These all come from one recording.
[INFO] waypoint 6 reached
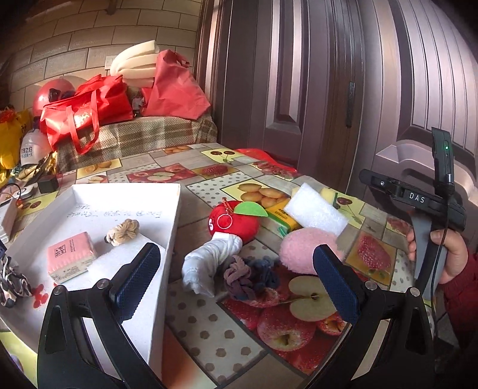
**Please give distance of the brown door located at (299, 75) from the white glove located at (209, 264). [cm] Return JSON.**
{"value_cm": 81.3}

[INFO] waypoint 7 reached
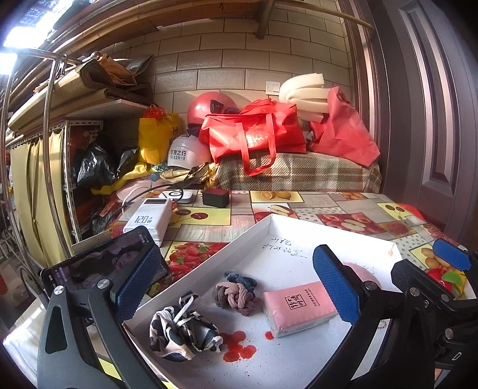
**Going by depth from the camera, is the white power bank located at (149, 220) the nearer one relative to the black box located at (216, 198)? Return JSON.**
{"value": true}

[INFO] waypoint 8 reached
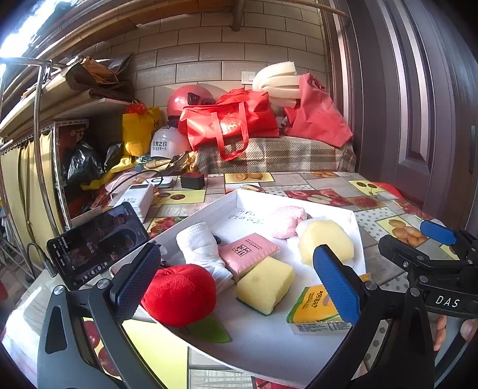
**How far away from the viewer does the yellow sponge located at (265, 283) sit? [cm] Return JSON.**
{"value_cm": 16.6}

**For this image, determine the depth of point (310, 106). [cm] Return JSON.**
{"value_cm": 68.3}

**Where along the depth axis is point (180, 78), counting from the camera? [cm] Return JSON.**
{"value_cm": 89.8}

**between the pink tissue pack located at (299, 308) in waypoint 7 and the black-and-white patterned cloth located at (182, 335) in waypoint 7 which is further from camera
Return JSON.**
{"value": "pink tissue pack"}

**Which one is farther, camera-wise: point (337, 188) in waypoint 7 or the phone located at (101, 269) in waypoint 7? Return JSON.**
{"value": "point (337, 188) in waypoint 7"}

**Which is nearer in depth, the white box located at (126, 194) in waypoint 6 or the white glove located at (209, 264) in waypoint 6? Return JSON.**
{"value": "white glove"}

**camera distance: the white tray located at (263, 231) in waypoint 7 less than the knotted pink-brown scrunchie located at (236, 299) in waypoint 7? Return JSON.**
{"value": false}

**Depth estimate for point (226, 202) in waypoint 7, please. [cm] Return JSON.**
{"value_cm": 48.9}

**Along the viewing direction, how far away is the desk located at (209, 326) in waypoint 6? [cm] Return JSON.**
{"value_cm": 13.6}

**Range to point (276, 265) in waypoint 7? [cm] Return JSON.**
{"value_cm": 25.6}

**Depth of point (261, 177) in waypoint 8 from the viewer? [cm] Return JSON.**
{"value_cm": 60.0}

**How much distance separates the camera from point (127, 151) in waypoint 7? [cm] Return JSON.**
{"value_cm": 75.7}

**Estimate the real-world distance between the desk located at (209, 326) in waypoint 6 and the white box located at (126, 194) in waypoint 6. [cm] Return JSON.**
{"value_cm": 26.4}

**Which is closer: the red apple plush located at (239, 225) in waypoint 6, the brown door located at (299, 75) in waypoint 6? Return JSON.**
{"value": "red apple plush"}

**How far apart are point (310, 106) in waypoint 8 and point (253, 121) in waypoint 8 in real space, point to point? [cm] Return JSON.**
{"value_cm": 27.1}

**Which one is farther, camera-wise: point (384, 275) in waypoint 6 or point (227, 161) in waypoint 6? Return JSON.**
{"value": "point (227, 161) in waypoint 6"}

